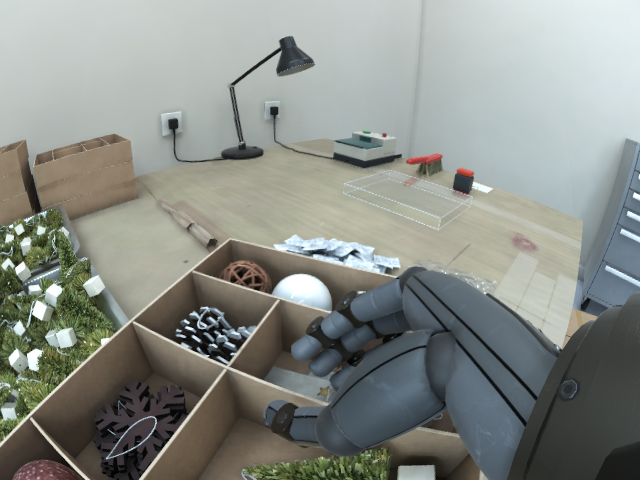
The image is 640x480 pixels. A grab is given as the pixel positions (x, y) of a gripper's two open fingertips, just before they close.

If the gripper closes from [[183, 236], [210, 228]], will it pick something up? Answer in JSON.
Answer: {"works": true}

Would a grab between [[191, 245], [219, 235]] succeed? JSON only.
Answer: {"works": true}

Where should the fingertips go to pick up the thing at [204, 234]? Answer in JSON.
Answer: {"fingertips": [[187, 241], [212, 230]]}

